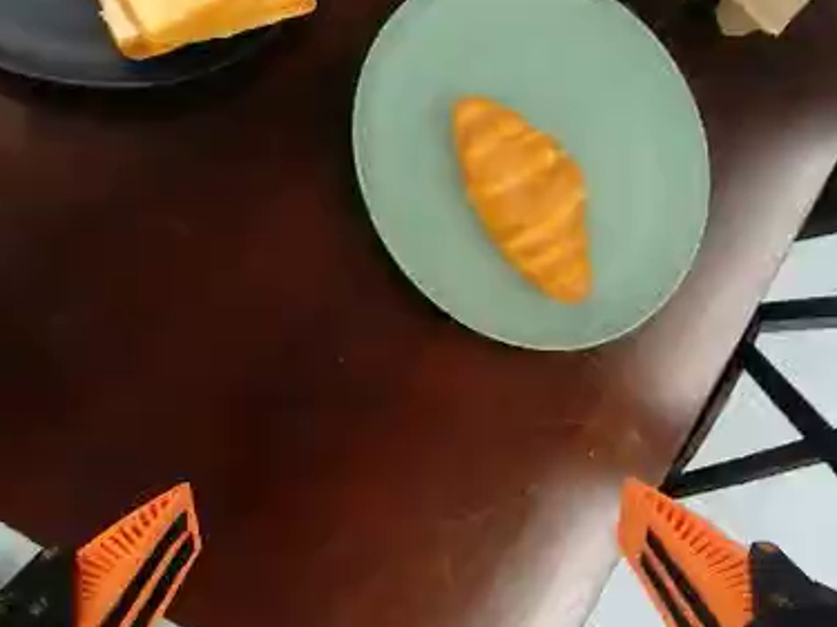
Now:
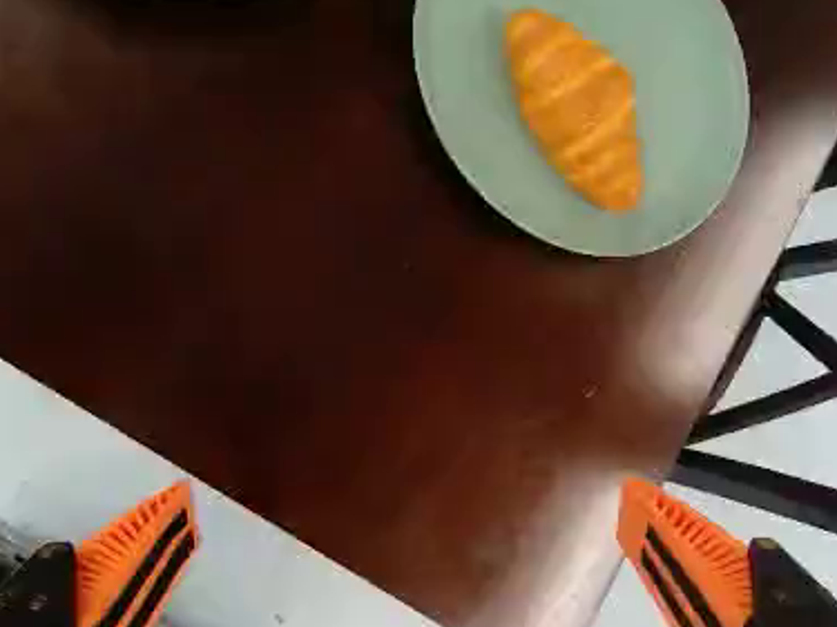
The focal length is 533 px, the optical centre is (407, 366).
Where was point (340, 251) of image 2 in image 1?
[271, 345]
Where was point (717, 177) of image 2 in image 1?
[673, 264]
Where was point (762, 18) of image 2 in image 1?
[731, 93]
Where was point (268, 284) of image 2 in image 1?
[194, 382]
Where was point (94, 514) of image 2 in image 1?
hidden
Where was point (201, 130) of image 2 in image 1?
[129, 223]
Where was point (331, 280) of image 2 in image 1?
[260, 376]
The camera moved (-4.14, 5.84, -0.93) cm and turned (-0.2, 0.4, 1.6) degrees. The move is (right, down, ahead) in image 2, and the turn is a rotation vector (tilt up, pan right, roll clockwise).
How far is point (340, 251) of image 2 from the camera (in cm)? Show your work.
In image 1: (271, 345)
Lens distortion: small
Corrected for the turn = (271, 345) rotated by (0.2, -0.4, -1.6) degrees = (266, 347)
Disparity in y = 347 − 251 = 96 px
Pixels from centre = 347 − 366 = -19 px
Depth = (focal length × move down − pixels from centre × move ahead) ÷ disparity = (533 × 5.84 − (-19) × (-0.93)) ÷ 96 = (3112.72 − 17.67) ÷ 96 = 3095.05 ÷ 96 = 32.2 cm
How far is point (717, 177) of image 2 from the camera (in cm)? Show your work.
In image 1: (673, 264)
Lens distortion: small
Corrected for the turn = (673, 264) rotated by (0.2, -0.4, -1.6) degrees = (666, 255)
Disparity in y = 255 − 177 = 78 px
Pixels from centre = 255 − 366 = -111 px
Depth = (focal length × move down − pixels from centre × move ahead) ÷ disparity = (533 × 5.84 − (-111) × (-0.93)) ÷ 78 = (3112.72 − 103.23) ÷ 78 = 3009.49 ÷ 78 = 38.6 cm
